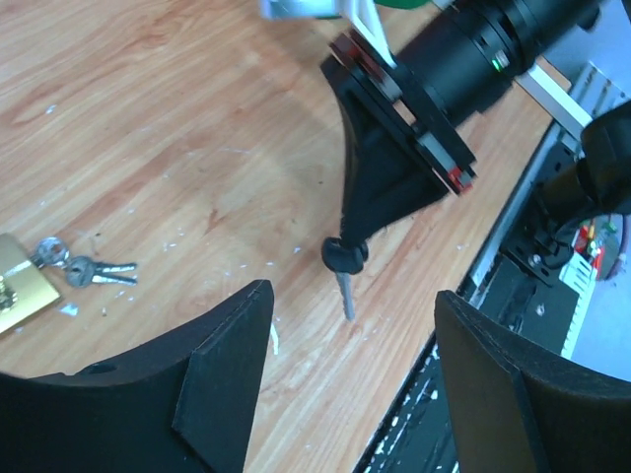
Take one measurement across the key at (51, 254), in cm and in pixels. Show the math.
Real span ≈ 2.1 cm
Edge pixels: (37, 246), (66, 263)
Span in pixels = √((66 − 37)² + (263 − 246)²) = 34 px
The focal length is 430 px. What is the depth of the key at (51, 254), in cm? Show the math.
Distance = focal length × real span / span in pixels = 430 × 2.1 / 34 = 26.6 cm
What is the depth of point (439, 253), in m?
0.411
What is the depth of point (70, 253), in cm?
29.4
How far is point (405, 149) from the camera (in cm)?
23.9
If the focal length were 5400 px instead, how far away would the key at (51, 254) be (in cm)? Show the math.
Distance = focal length × real span / span in pixels = 5400 × 2.1 / 34 = 333.5 cm
